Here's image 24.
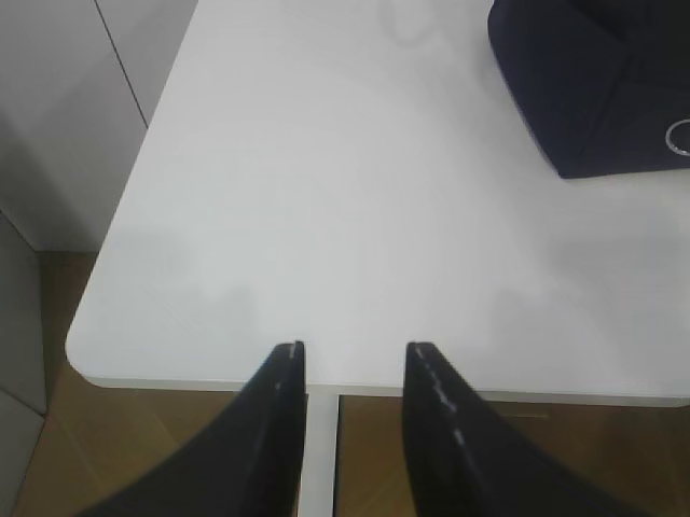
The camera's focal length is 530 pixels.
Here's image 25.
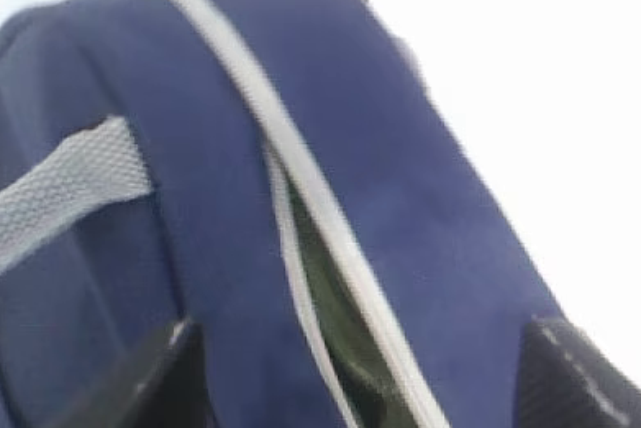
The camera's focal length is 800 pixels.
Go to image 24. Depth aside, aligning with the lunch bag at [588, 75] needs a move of 16.7 centimeters to the right and 4.6 centimeters up.
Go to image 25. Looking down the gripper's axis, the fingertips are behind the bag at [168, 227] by 6.2 centimeters.
